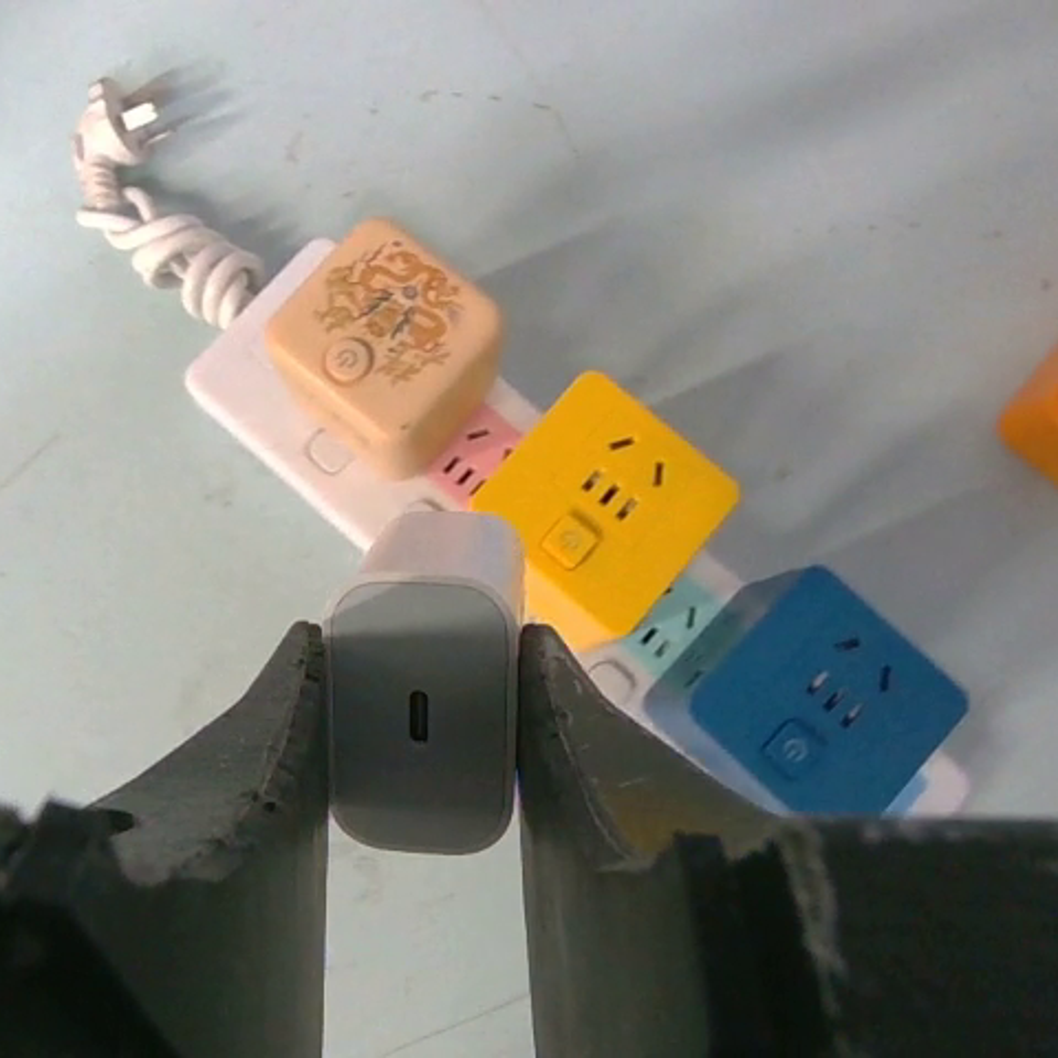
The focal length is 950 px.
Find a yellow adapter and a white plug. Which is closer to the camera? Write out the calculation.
Yellow adapter: pixel (613, 501), depth ≈ 27.2 cm
White plug: pixel (426, 611), depth ≈ 12.9 cm
Comparison: 12.9 < 27.2
Closer: white plug
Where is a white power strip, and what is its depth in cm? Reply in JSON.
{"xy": [239, 391], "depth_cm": 34.1}
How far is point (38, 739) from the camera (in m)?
0.351
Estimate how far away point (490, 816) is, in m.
0.134
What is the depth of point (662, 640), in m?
0.324
